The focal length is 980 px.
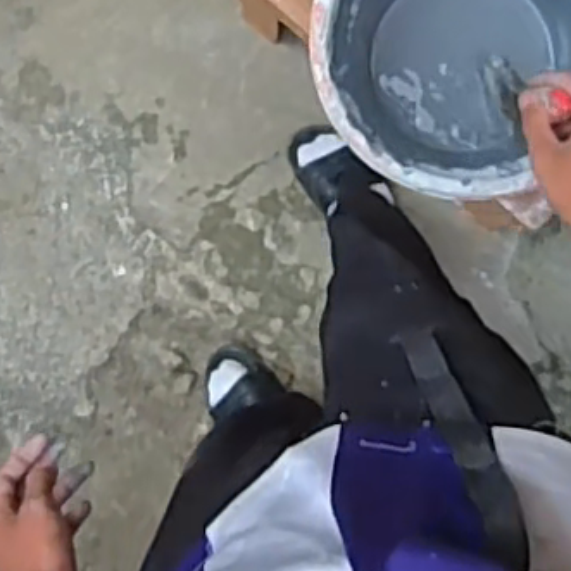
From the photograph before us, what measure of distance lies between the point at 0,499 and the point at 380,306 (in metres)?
0.347

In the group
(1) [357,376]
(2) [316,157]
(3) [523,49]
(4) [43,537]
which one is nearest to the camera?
(4) [43,537]

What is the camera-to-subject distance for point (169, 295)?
1532mm

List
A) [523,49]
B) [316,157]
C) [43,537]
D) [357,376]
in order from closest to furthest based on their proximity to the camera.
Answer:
[43,537] → [357,376] → [523,49] → [316,157]

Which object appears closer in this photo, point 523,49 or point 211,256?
point 523,49

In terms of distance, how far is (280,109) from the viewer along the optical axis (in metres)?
1.465

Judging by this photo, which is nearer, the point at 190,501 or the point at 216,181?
the point at 190,501

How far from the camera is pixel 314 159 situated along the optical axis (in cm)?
144.1

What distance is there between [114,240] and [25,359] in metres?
0.239

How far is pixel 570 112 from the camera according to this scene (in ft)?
2.144

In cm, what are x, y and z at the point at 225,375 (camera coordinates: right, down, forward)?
(-9.4, 13.6, 152.4)

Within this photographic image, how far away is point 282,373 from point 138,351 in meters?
0.227

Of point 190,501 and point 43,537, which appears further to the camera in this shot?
point 190,501

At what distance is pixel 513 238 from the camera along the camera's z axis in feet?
4.841

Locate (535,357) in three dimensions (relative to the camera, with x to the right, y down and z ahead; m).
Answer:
(0.373, 0.105, 1.505)

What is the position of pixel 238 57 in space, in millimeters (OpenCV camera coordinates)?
(-71, -347, 1459)

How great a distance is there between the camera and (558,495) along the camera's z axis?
57.3cm

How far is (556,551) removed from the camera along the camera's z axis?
55.0cm

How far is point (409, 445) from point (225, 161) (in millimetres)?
939

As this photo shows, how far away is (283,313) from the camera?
4.996 ft

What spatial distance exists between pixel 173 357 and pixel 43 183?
340 millimetres

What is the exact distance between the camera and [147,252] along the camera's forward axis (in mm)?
1519

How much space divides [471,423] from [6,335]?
3.555 feet
